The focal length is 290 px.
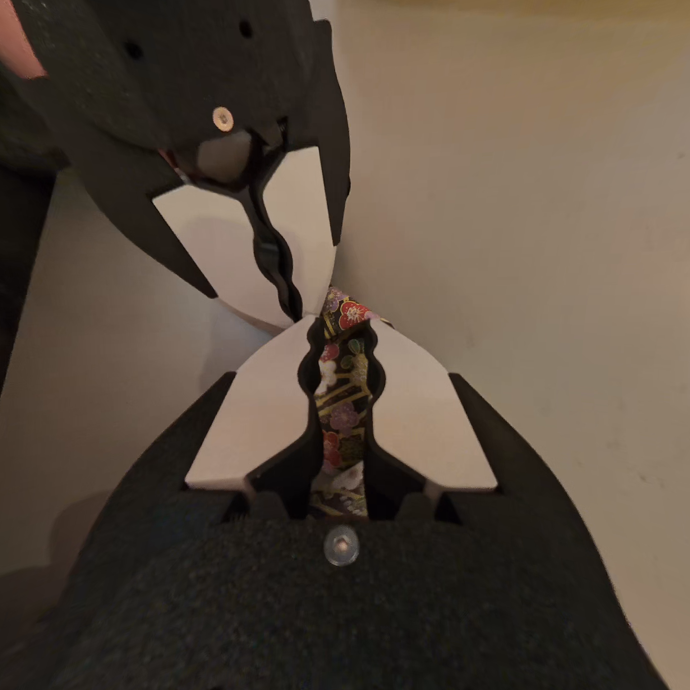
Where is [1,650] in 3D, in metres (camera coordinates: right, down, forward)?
(-0.194, 0.173, 0.163)

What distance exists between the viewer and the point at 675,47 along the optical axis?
0.613ft

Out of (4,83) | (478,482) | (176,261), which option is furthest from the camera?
(4,83)

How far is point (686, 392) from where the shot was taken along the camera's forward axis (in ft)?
0.55

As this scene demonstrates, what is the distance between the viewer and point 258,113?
3.67 inches

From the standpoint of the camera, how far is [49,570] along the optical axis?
0.547 ft

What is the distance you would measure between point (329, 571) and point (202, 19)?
0.432 feet

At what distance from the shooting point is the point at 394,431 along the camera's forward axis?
74mm

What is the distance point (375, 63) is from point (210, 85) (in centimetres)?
16.5

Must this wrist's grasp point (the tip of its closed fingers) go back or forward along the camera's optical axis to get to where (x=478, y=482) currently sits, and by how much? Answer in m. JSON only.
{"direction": "back", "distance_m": 0.079}

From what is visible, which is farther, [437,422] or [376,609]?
[437,422]

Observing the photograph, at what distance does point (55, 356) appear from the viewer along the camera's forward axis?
17.8cm

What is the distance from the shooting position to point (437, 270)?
0.587 feet

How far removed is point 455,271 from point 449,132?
3.61 inches

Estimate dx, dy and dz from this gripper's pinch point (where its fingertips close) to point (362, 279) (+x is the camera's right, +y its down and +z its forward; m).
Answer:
(0.012, -0.030, 0.037)

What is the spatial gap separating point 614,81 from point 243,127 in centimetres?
24.6

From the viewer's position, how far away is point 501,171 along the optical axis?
0.601 feet

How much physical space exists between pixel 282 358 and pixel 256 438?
0.106 ft

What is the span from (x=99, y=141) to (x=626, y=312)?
25.8 cm

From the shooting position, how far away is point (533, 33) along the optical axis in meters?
0.19

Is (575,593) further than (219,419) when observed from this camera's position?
No

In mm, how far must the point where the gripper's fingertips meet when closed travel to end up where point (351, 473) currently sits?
84

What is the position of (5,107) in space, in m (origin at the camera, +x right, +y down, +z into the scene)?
(-0.187, -0.131, 0.160)

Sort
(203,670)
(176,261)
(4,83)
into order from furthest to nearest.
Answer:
(4,83)
(176,261)
(203,670)

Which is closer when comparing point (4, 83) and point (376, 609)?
point (376, 609)

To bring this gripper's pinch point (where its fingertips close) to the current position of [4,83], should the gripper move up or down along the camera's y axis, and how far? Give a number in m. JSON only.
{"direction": "up", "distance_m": 0.130}

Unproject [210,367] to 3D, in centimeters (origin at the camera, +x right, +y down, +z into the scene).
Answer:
(-8.2, 1.3, 17.6)
